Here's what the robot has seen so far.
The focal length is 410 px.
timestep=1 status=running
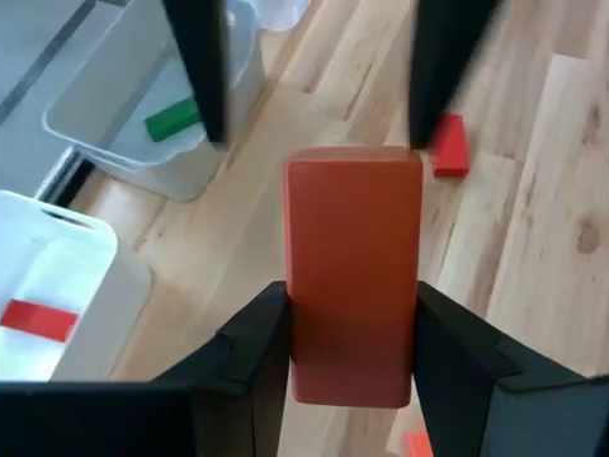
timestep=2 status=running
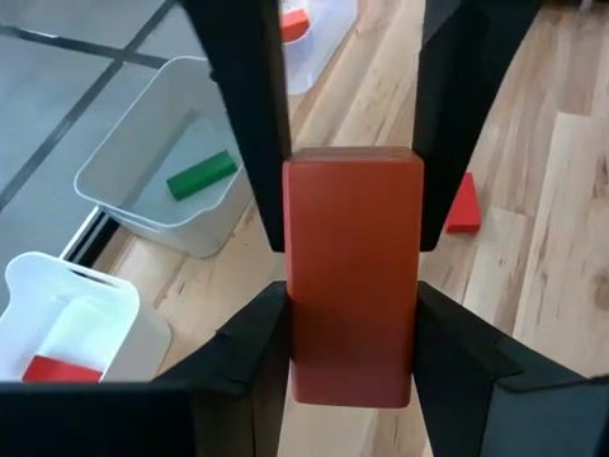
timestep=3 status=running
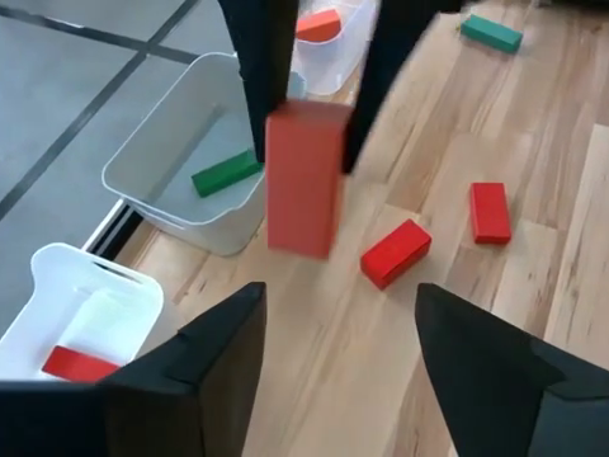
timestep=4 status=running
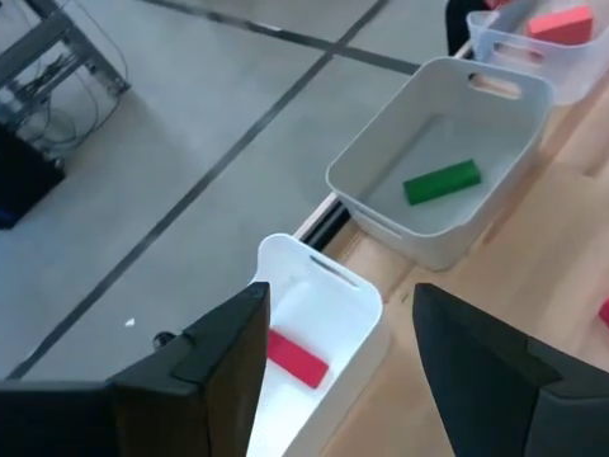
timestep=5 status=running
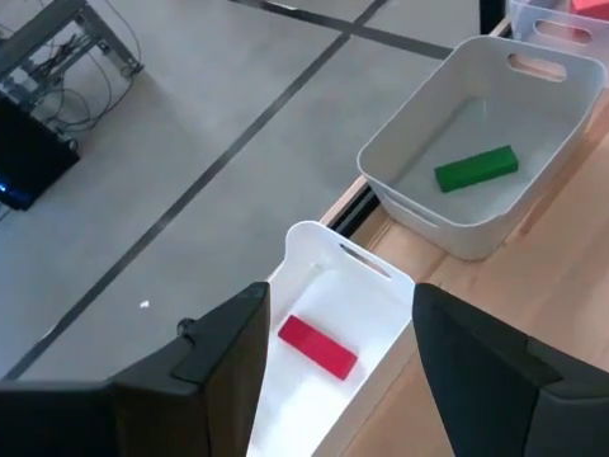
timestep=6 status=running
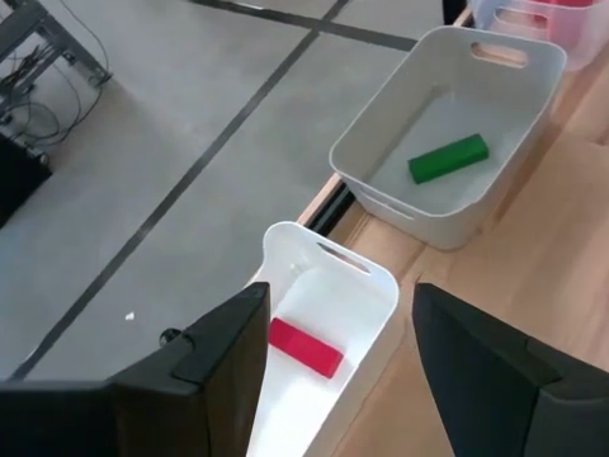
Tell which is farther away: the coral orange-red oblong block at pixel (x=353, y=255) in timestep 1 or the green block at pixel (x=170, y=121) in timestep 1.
green block

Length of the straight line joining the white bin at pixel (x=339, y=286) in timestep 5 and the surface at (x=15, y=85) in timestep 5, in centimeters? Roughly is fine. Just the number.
274

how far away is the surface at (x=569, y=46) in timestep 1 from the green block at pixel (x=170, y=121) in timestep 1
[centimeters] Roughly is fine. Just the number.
43

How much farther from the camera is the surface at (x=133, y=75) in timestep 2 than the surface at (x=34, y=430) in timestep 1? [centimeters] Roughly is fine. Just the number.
194

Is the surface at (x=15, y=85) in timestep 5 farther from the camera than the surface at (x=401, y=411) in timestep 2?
Yep.

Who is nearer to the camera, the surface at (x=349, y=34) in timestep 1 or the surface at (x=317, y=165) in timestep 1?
surface at (x=317, y=165) in timestep 1

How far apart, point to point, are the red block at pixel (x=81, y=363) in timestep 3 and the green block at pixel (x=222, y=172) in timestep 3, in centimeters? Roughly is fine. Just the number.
23

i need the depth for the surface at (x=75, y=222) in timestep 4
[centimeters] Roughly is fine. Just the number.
220

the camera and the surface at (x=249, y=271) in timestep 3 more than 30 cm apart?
Yep.

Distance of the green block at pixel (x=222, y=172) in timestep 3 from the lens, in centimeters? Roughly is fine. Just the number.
45

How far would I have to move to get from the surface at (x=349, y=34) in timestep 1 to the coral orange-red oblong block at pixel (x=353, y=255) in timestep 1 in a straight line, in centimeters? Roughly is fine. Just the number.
45

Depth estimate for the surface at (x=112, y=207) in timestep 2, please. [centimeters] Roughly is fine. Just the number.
37

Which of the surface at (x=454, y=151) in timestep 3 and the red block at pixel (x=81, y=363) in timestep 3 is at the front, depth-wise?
red block at pixel (x=81, y=363) in timestep 3

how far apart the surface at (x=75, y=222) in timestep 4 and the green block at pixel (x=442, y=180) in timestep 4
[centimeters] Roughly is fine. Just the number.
224

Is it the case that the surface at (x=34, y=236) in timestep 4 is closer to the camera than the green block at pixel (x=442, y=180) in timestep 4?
Nope.

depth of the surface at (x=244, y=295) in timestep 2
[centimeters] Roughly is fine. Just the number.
39

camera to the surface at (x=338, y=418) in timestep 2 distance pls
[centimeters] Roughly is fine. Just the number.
32

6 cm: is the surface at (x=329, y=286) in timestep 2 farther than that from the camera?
Yep.

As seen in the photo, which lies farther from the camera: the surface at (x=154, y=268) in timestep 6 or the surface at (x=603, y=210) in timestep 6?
surface at (x=154, y=268) in timestep 6

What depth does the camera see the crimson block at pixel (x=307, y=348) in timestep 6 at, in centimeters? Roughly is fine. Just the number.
38

